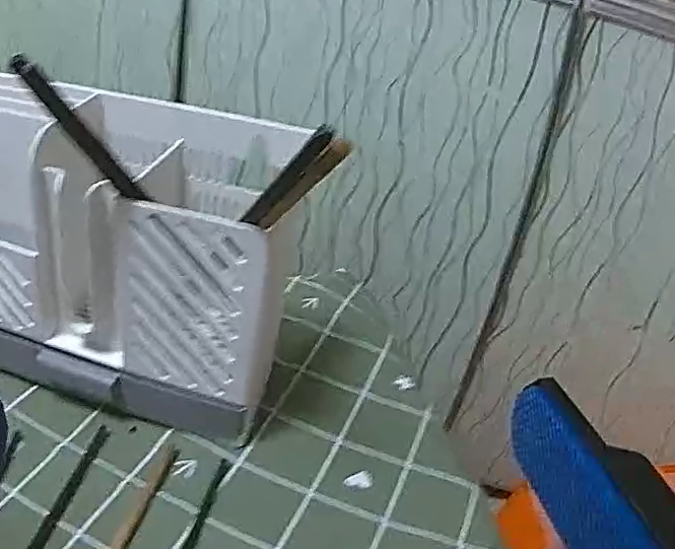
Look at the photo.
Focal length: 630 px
Q: Please report the distance between the lens and the spot at (315, 497).
A: about 14.4 inches
Q: How far is the spot at (149, 373) away from the spot at (660, 305)?
A: about 22.2 inches
Q: How distant is the spot at (42, 442) from the spot at (208, 180)?
A: about 7.7 inches
Q: What's the depth to the spot at (149, 373)?
A: about 14.2 inches
Q: Checking: how far is the spot at (40, 467) from my camera right now?
A: about 13.1 inches
